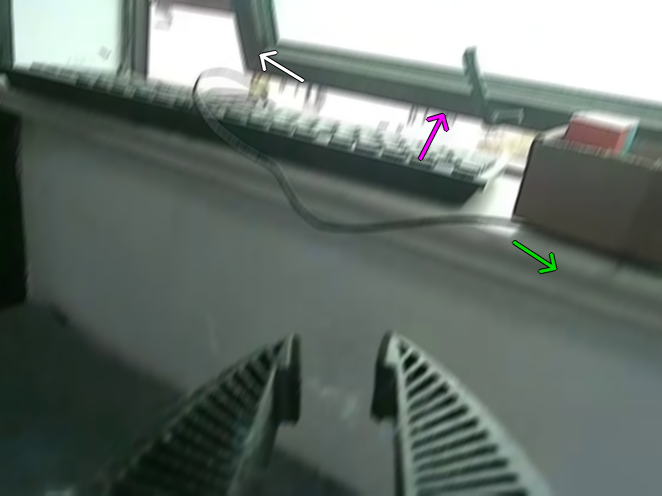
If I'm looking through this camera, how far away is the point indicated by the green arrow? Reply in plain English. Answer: Roughly 0.292 meters.
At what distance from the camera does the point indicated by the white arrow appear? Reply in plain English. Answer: Its depth is about 0.795 meters.
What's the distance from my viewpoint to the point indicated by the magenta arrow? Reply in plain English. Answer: I'd estimate 0.685 meters.
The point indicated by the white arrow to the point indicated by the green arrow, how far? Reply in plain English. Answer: I'd say 0.628 meters.
